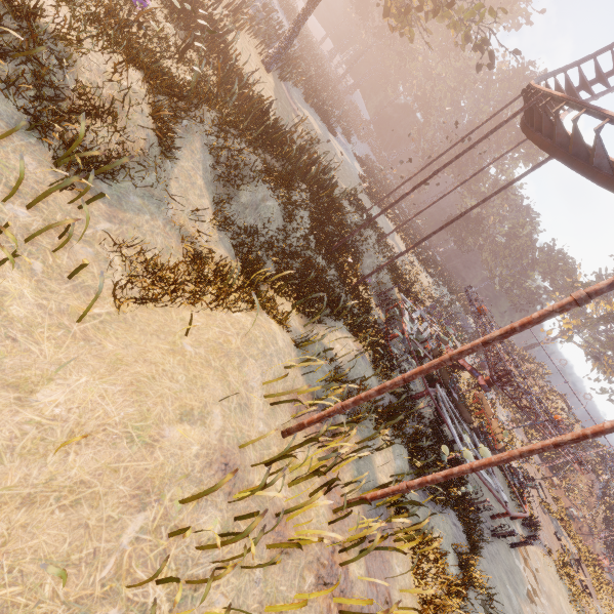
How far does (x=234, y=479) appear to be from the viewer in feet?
15.9

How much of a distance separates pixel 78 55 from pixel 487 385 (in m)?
20.1

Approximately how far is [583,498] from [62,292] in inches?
1899

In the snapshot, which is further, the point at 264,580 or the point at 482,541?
the point at 482,541

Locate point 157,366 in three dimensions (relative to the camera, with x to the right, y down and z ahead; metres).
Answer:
(-2.38, 0.94, 5.22)

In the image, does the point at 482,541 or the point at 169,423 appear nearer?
the point at 169,423

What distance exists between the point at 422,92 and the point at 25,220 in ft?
298

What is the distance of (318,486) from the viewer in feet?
21.9

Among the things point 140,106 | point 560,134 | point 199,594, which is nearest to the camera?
point 199,594

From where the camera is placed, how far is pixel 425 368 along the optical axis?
5273 mm

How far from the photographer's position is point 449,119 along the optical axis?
7646 centimetres

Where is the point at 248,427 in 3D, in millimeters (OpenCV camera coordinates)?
(-1028, 2111, 5784)

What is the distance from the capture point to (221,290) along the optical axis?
765cm

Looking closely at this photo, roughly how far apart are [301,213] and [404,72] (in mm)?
83525

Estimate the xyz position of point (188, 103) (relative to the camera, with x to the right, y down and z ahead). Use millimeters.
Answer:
(-3320, -5695, 9030)

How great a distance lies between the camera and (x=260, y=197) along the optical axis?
35.2ft

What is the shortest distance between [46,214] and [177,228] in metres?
2.81

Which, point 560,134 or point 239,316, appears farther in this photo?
point 560,134

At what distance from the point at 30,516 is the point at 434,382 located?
52.4 ft

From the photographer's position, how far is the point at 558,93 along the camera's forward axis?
33.4 ft

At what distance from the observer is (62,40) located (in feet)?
19.0

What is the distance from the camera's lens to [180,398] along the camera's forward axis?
16.3 feet

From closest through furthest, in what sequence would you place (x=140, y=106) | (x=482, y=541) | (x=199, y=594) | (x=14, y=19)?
(x=199, y=594), (x=14, y=19), (x=140, y=106), (x=482, y=541)
